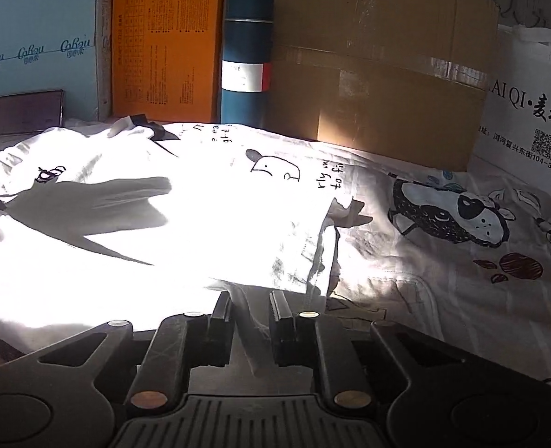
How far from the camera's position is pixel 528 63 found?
39.4 centimetres

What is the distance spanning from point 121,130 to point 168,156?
0.453 feet

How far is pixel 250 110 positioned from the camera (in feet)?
1.464

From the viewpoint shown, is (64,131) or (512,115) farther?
(512,115)

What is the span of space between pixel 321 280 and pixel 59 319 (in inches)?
6.35

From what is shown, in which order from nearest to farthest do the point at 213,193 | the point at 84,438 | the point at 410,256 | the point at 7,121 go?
the point at 84,438
the point at 410,256
the point at 213,193
the point at 7,121

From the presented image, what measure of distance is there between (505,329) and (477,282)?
0.043 metres

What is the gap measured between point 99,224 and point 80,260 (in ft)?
0.286

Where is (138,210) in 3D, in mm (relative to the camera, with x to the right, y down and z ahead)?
(-110, -11, 266)

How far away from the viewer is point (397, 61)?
42.8 centimetres

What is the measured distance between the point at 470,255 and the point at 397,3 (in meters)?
0.348

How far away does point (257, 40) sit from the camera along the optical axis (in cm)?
39.5

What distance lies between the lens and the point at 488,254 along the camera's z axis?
0.286 metres

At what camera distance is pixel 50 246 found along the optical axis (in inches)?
6.62

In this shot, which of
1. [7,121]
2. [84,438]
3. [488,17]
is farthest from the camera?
[7,121]

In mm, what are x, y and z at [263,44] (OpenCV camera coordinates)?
(-12, -229, 403)

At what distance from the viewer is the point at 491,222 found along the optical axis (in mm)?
318

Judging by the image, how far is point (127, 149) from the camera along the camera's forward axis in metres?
0.354

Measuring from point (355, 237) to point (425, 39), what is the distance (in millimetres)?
326

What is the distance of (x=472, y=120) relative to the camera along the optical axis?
17.06 inches

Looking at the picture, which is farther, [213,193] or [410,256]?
[213,193]

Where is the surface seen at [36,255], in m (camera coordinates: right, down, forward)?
(-0.134, 0.019, 0.162)

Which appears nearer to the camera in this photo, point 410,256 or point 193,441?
point 193,441
